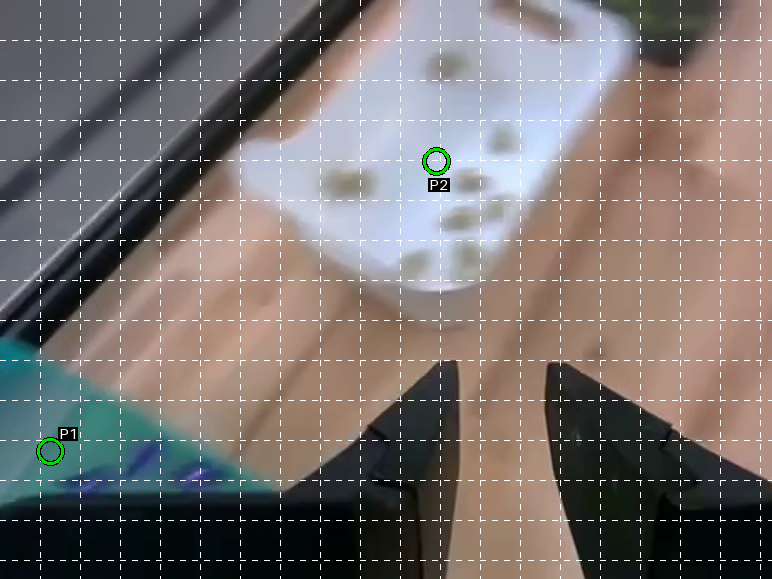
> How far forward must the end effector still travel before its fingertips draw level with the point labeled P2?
0.258 m
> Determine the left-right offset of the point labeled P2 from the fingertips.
0.024 m left
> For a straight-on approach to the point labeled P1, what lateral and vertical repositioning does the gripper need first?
0.232 m left, 0.121 m down
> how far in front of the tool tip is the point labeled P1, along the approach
0.137 m
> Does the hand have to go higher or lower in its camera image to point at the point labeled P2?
Up
